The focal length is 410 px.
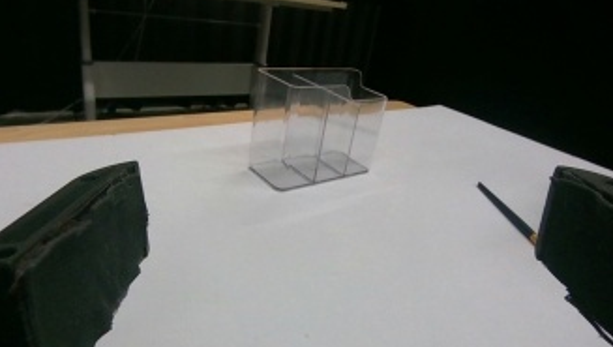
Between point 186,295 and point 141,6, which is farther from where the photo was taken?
point 141,6

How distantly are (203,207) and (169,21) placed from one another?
5.784 ft

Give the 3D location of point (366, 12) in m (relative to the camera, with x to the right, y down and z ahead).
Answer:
(0.397, -1.068, 2.671)

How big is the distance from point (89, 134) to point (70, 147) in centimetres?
8.4

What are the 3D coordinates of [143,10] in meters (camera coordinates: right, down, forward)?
(-0.716, -0.717, 1.761)

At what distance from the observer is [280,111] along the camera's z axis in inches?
14.21

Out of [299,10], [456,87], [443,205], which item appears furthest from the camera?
[299,10]

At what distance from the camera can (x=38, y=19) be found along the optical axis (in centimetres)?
177.9

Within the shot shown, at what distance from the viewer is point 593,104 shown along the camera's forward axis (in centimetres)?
104.8

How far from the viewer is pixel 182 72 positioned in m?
1.76

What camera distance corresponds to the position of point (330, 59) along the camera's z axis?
106.96 inches

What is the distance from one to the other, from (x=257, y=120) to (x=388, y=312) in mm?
215

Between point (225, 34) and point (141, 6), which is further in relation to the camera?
point (225, 34)

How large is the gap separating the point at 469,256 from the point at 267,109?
216mm

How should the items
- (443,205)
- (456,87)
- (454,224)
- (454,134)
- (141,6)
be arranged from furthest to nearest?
(141,6)
(456,87)
(454,134)
(443,205)
(454,224)

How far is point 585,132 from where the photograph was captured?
1067mm

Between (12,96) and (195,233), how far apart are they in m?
2.07

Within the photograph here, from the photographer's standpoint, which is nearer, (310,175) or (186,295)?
(186,295)

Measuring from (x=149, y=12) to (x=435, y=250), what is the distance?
182.6 cm

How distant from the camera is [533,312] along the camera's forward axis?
11.28 inches

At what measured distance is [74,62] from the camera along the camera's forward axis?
6.400 ft

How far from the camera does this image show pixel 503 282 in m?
0.31

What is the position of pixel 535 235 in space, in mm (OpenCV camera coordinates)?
(212, 57, 378)
